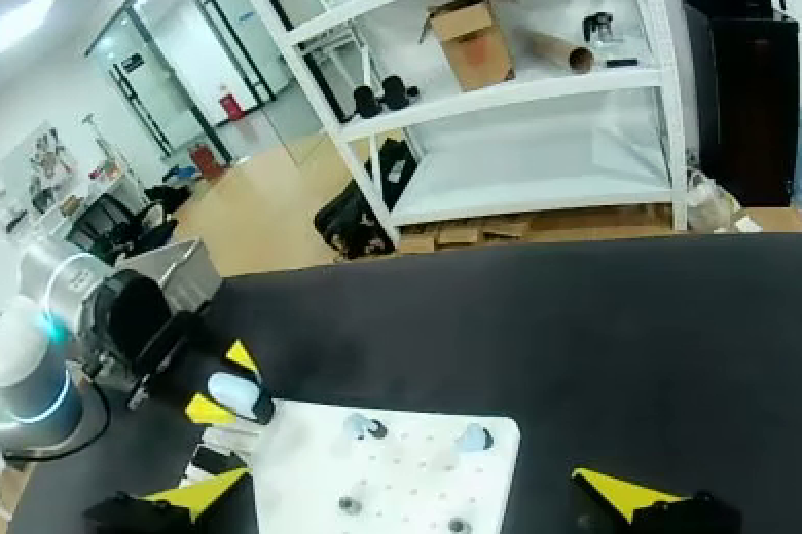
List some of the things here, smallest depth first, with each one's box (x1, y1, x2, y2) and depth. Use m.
- white plastic storage box: [117, 240, 222, 312], 0.530 m
- white metal shelf: [341, 64, 662, 142], 1.104 m
- cardboard tube: [524, 31, 594, 74], 1.111 m
- white metal shelf: [393, 134, 675, 228], 1.472 m
- cardboard box: [436, 220, 481, 246], 1.655 m
- black bag: [315, 140, 417, 259], 1.788 m
- black office chair: [66, 195, 177, 265], 2.550 m

